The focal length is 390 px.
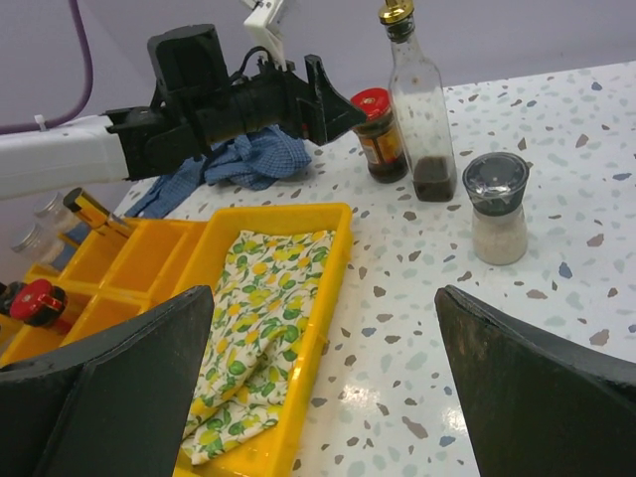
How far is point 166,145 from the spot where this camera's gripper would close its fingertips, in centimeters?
32.3

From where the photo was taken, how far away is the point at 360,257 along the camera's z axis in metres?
0.560

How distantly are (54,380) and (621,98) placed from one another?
71.2cm

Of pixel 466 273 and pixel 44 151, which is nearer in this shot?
pixel 44 151

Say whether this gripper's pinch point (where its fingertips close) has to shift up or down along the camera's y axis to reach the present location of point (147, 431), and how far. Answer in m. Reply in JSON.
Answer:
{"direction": "down", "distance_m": 0.029}

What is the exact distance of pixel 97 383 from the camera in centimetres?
7.8

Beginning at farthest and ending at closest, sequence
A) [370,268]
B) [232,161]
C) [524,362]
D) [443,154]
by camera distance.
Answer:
[232,161]
[370,268]
[443,154]
[524,362]

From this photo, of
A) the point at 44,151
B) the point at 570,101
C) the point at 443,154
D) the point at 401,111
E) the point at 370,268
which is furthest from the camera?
the point at 570,101

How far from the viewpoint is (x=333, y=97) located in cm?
45.6

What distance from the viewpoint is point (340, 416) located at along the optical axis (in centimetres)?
44.2

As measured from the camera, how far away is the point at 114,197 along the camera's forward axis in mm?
924

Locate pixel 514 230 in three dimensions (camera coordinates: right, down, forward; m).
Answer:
(0.208, -0.016, 0.430)

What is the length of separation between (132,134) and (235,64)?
1.850ft

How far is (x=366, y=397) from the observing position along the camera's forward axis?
0.443 metres

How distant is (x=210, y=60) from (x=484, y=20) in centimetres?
48.5

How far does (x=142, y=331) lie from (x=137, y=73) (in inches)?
42.17

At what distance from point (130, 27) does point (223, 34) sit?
237 mm

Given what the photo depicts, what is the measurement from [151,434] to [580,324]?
437 millimetres

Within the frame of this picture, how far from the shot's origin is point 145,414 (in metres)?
0.097

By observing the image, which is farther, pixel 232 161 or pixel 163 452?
pixel 232 161

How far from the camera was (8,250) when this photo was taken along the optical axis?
0.745m

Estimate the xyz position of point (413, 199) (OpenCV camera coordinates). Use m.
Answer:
(0.132, -0.068, 0.586)

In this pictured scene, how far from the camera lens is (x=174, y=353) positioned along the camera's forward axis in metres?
0.114

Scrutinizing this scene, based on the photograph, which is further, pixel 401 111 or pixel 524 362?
pixel 401 111

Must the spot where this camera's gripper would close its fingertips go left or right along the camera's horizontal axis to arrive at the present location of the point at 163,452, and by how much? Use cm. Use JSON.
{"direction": "left", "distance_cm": 4.4}

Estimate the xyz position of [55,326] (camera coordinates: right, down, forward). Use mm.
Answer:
(-410, 124, 584)

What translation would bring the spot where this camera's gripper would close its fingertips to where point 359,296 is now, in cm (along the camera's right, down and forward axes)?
(4.6, 5.2, 37.4)
